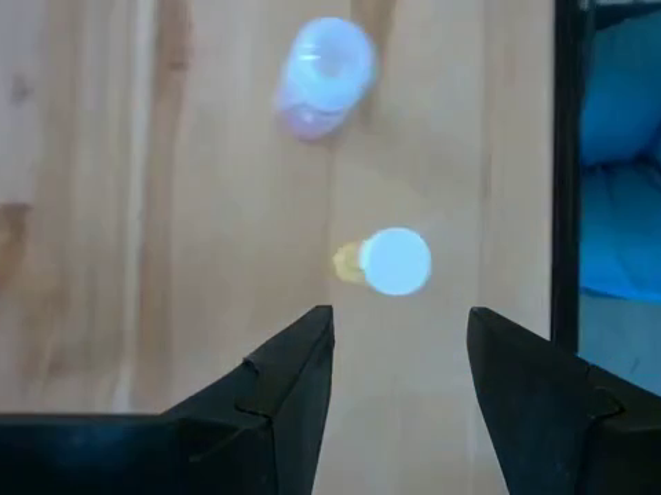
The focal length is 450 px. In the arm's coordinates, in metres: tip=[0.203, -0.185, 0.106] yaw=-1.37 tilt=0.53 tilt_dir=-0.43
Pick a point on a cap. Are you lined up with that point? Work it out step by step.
Cap: at (394, 253)
Going straight down, the gripper lands at: (308, 305)
Offset right in the picture ≈ 0.017 m
Offset up in the picture ≈ 0.022 m
Picture right, in the arm's axes = (cos(yaw), sin(yaw)) = (cos(-1.37), sin(-1.37)) = (0.199, -0.980)
Picture up, in the arm's axes = (-sin(yaw), cos(yaw)) = (0.980, 0.199)
Move = offset right * picture right + offset up * picture up = 0.017 * (0.199, -0.980) + 0.022 * (0.980, 0.199) = (0.025, -0.012) m
New position = tip + move = (0.203, -0.185) + (0.025, -0.012) = (0.228, -0.197) m
Distance to move = sqrt(0.025^2 + (-0.012)^2) = 0.028 m
Lined up (within 0.02 m)? 0.028 >= 0.02, so no
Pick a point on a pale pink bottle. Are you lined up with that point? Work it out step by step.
Pale pink bottle: at (329, 70)
Going straight down, the gripper lands at: (308, 305)
Offset right in the picture ≈ -0.005 m (measured in the arm's xy plane; from this camera angle, the point appears right of the landing spot)
Offset up in the picture ≈ 0.094 m
Picture right, in the arm's axes = (cos(yaw), sin(yaw)) = (cos(-1.37), sin(-1.37)) = (0.199, -0.980)
Picture up, in the arm's axes = (-sin(yaw), cos(yaw)) = (0.980, 0.199)
Move = offset right * picture right + offset up * picture up = -0.005 * (0.199, -0.980) + 0.094 * (0.980, 0.199) = (0.091, 0.024) m
New position = tip + move = (0.203, -0.185) + (0.091, 0.024) = (0.294, -0.161) m
Distance to move = sqrt(0.091^2 + 0.024^2) = 0.094 m
Lined up (within 0.02 m)? 0.094 >= 0.02, so no
